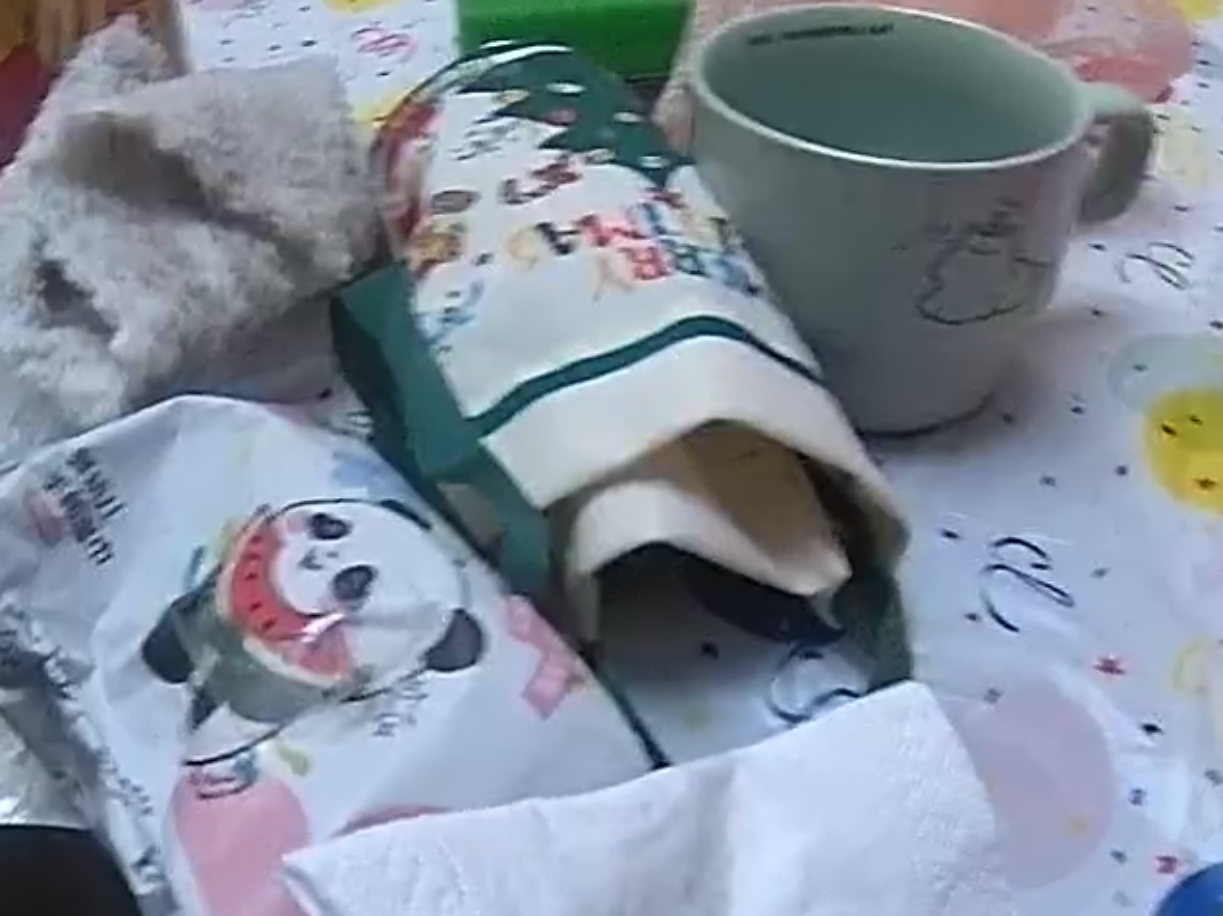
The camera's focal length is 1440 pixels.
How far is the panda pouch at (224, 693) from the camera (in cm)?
23.4
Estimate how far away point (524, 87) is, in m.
0.314
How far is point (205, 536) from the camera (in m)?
0.239
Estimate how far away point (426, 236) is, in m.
0.292
